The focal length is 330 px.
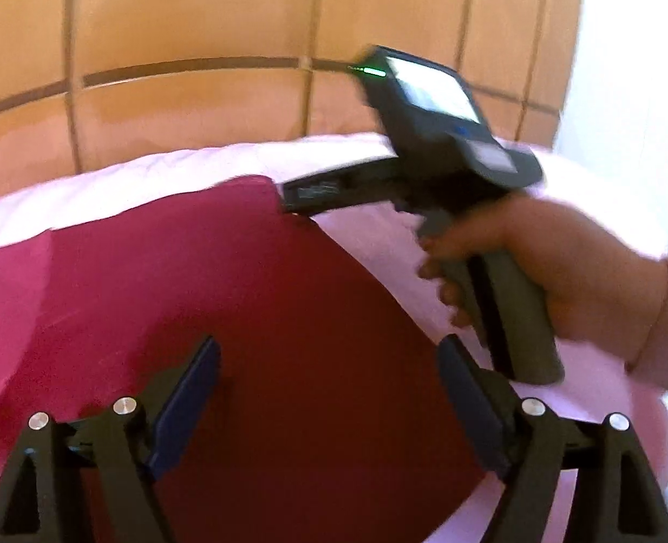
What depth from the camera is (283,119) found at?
54.1 cm

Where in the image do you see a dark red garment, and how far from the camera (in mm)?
(197, 314), 168 mm

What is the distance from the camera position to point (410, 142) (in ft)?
0.52

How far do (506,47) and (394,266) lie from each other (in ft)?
2.78

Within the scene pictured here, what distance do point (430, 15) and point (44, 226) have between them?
77.0 centimetres

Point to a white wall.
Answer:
(652,54)

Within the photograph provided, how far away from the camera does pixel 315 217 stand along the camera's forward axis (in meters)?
0.31

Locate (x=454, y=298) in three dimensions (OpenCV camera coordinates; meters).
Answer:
(0.070, 0.016, 0.184)

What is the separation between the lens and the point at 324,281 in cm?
20.0

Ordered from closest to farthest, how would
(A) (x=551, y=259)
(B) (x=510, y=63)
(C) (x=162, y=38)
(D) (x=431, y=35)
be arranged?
(A) (x=551, y=259)
(C) (x=162, y=38)
(D) (x=431, y=35)
(B) (x=510, y=63)

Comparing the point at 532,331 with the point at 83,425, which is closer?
the point at 83,425

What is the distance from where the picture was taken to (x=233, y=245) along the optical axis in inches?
8.42

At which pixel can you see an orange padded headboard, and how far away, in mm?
(219,0), 353 mm

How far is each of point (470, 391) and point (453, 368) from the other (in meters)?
0.01

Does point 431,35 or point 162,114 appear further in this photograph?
point 431,35

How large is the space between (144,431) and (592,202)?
0.77m

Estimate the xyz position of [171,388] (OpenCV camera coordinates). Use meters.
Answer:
(-0.046, 0.034, 0.082)

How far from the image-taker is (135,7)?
0.29 meters

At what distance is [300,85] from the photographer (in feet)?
1.69

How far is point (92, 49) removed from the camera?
299 mm
